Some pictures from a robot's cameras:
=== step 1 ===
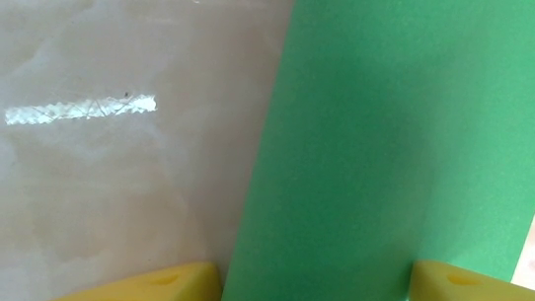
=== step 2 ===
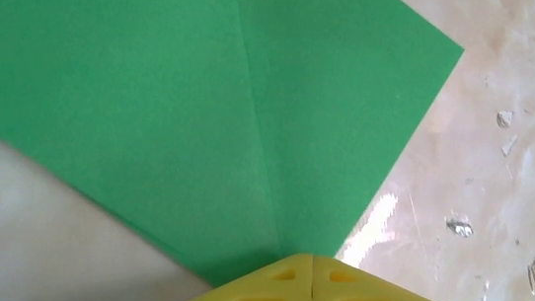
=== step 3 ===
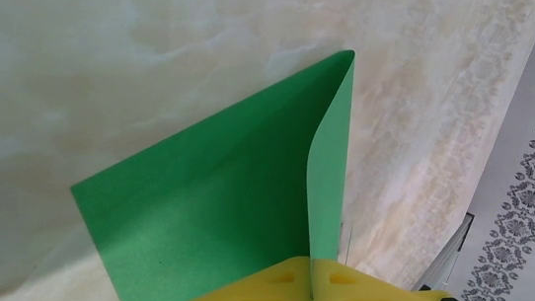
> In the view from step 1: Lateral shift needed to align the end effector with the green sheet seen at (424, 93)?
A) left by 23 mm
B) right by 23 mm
B
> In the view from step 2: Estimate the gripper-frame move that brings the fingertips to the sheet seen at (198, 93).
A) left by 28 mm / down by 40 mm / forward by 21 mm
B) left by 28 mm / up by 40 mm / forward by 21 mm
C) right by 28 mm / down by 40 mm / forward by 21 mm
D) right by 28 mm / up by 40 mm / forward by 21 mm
B
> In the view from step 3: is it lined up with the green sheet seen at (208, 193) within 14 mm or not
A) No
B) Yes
A
